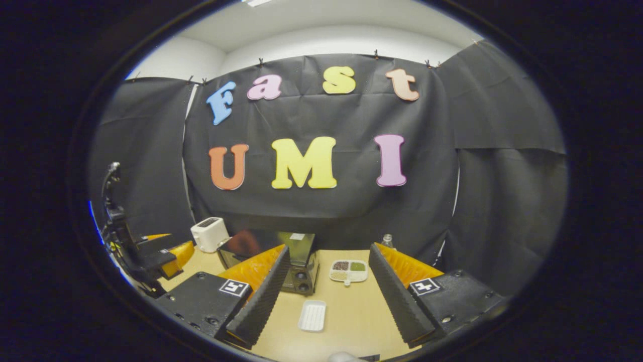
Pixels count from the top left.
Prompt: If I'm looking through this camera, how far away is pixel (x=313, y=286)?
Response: roughly 46.9 centimetres

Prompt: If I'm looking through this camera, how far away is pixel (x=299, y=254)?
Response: roughly 47.3 centimetres

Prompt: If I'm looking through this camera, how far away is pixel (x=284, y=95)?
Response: roughly 77.3 centimetres

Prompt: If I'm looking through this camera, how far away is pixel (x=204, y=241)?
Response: roughly 63.8 centimetres

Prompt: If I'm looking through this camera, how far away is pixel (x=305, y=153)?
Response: roughly 81.2 centimetres

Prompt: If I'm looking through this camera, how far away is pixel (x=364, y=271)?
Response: roughly 58.7 centimetres

